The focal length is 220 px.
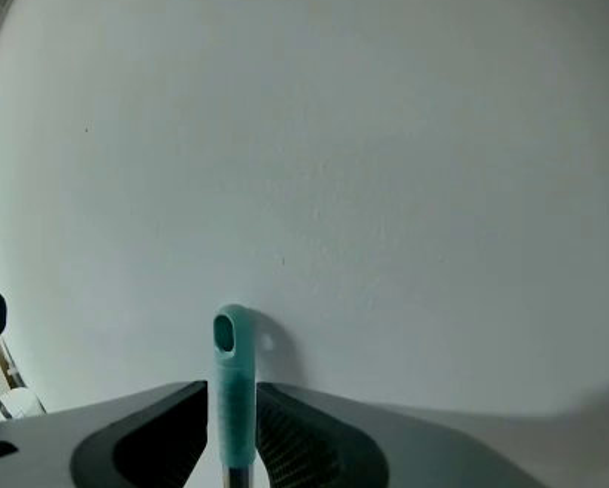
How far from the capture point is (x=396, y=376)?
4.06 inches

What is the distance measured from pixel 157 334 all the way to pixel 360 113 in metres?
0.179

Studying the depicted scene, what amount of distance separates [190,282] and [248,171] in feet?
0.237

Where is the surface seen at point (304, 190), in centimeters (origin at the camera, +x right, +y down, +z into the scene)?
(0.0, -2.4, 10.1)

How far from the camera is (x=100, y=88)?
11.4 cm

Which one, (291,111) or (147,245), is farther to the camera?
(147,245)

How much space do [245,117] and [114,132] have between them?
0.108 metres

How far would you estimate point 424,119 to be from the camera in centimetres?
8.9

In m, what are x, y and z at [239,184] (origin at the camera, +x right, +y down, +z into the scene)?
(-0.031, -0.030, 0.106)

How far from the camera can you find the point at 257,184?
0.343 ft

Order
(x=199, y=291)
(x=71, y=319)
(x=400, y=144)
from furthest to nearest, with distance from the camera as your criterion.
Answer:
(x=71, y=319) → (x=199, y=291) → (x=400, y=144)

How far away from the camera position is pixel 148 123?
0.111 meters

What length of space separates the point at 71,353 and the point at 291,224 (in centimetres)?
30.9

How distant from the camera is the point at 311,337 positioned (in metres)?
0.109

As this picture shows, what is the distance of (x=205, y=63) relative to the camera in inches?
3.93

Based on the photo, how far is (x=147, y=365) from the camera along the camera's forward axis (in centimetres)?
13.3

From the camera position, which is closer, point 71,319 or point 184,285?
point 184,285
